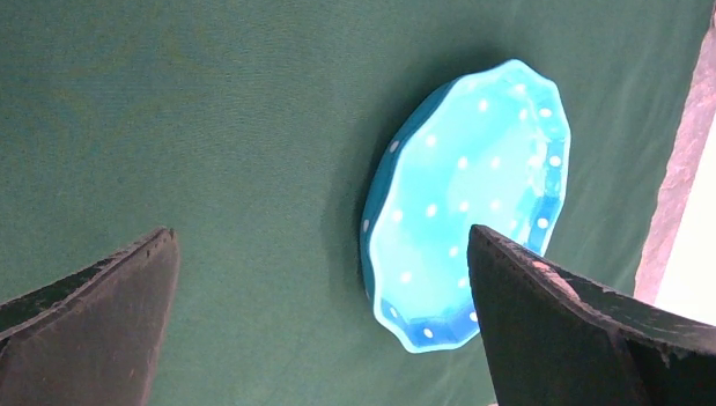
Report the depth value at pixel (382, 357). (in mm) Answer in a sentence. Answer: Pixel (382, 357) sits 350 mm from the camera.
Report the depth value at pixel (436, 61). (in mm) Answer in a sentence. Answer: Pixel (436, 61) sits 288 mm from the camera.
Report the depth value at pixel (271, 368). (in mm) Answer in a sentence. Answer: Pixel (271, 368) sits 285 mm from the camera.
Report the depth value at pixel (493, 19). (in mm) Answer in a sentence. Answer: Pixel (493, 19) sits 305 mm from the camera.
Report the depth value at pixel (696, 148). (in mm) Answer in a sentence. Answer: Pixel (696, 148) sits 656 mm from the camera.
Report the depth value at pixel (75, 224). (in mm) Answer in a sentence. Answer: Pixel (75, 224) sits 189 mm from the camera.
